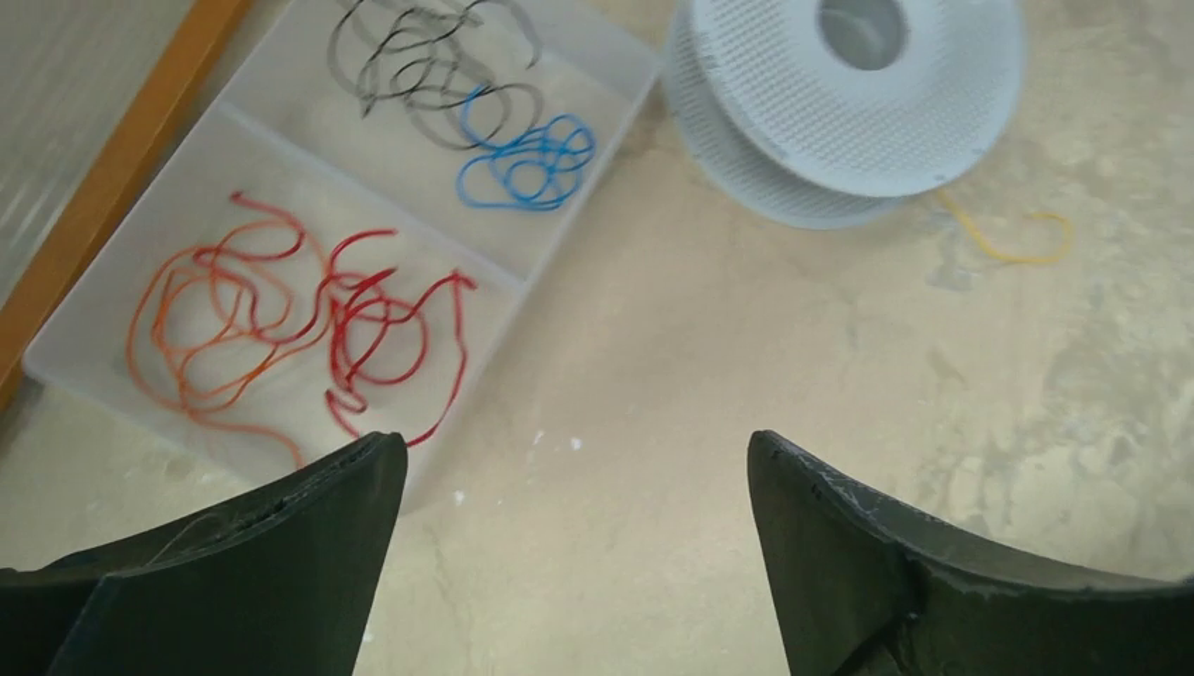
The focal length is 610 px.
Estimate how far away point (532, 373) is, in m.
0.349
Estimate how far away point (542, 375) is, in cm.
35.0
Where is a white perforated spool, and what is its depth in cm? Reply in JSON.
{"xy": [804, 99], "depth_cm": 31.9}
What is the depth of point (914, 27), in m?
0.335
